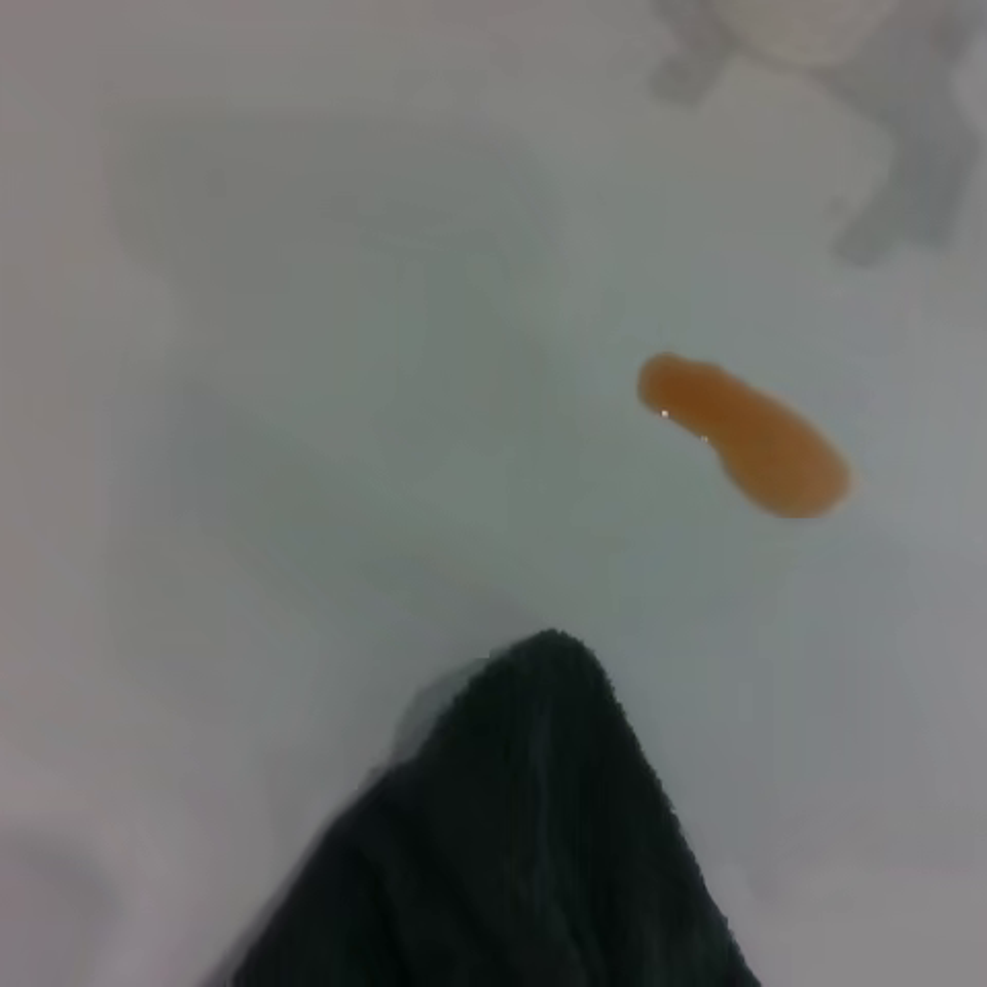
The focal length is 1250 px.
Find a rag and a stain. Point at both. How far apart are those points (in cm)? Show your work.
Rag: at (510, 844), depth ≈ 22.4 cm
Stain: at (741, 432), depth ≈ 31.4 cm
Difference in the image plane ≈ 9.9 cm
Depth difference = 31.4 - 22.4 = 9.0 cm
Distance = sqrt(difference in the image plane^2 + depth difference^2) = sqrt(9.9^2 + 9.0^2) = 13.4 cm
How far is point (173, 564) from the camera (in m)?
0.253
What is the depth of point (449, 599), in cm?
26.8
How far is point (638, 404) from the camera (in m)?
0.309
